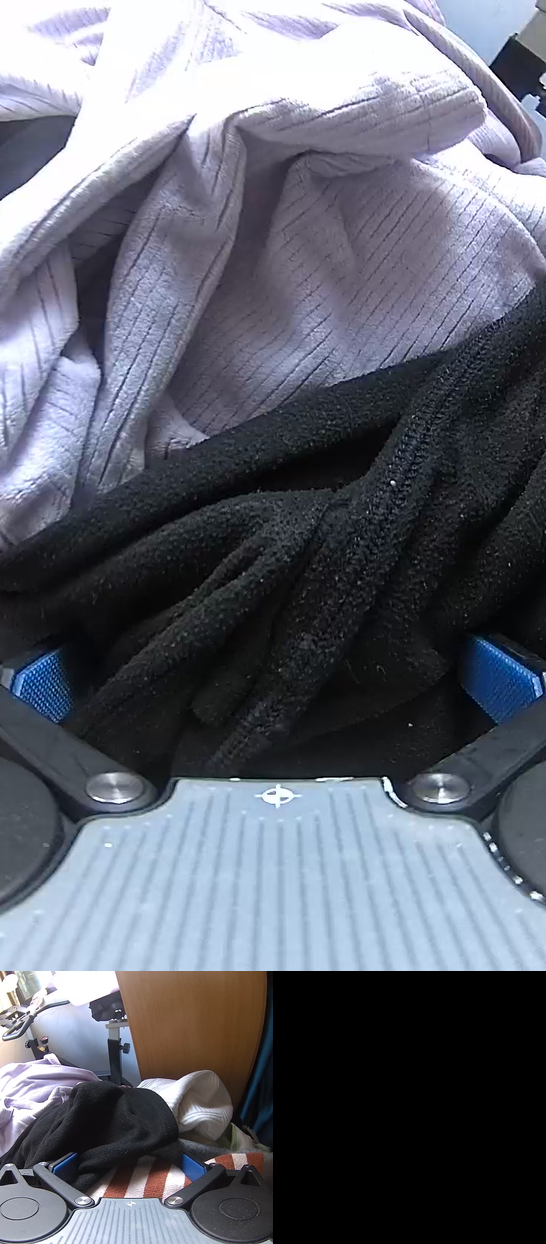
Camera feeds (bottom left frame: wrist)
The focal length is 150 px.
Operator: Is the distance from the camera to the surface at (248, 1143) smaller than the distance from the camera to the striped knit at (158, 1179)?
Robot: Nope
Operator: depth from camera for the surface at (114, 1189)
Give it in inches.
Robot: 4.5 in
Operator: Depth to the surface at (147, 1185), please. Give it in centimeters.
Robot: 11.8 cm
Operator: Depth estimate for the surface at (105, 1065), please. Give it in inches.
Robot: 48.3 in
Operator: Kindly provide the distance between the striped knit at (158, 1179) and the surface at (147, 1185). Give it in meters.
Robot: 0.011 m
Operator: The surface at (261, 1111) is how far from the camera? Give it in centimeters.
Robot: 38.4 cm
